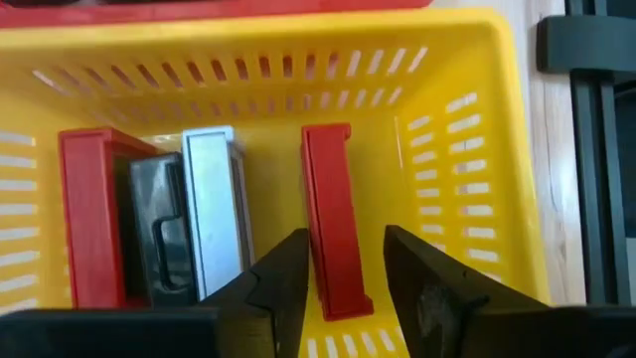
Please check if the fingers are aligned to the yellow tray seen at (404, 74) within 2.6 cm. Write 1 for yes and 0 for no.
0
Approach-axis distance from fingertips to the yellow tray, please.
2.0 cm
In your own frame, how far and which ways do you need to move to touch the red block seen at (348, 303)?
0.2 cm to the left, then 1.2 cm down, then 1.8 cm back
